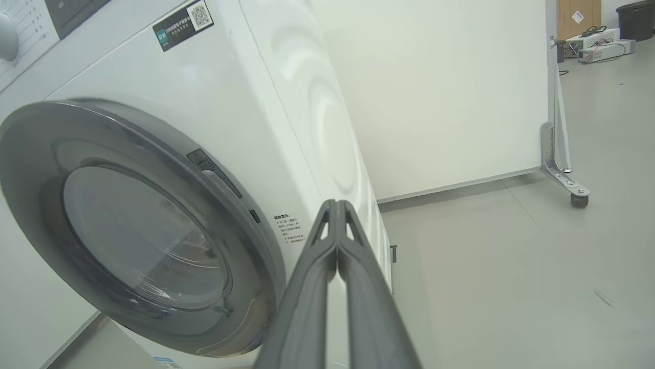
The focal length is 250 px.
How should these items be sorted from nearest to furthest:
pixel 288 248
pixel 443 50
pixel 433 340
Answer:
pixel 288 248
pixel 433 340
pixel 443 50

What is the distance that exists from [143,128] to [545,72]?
38.41 inches

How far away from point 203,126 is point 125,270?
0.383 metres

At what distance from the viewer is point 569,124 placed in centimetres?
111.3

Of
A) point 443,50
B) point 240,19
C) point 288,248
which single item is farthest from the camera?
point 443,50

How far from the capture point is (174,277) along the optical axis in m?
0.467

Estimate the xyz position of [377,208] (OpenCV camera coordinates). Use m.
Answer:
(0.166, 0.083, 0.782)

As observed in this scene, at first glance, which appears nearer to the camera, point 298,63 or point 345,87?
point 298,63

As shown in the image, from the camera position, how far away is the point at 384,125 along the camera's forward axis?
0.830 m

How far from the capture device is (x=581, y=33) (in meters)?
1.989

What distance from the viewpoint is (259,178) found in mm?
290

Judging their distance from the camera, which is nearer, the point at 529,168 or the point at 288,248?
the point at 288,248

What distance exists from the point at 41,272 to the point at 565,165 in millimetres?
1870

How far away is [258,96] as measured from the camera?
0.831 ft

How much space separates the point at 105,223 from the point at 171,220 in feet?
0.460

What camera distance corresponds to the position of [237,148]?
0.278 metres

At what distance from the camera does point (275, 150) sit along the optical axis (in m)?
0.273

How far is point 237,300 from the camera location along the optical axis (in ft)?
1.208

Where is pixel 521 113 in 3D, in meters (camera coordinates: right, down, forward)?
(0.607, -0.211, 0.757)

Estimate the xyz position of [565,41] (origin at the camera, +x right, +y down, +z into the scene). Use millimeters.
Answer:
(2065, -1199, 2033)

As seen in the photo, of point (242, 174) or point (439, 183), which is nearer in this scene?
point (242, 174)

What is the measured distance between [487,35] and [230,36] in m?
0.749

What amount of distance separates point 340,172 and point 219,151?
0.233 meters
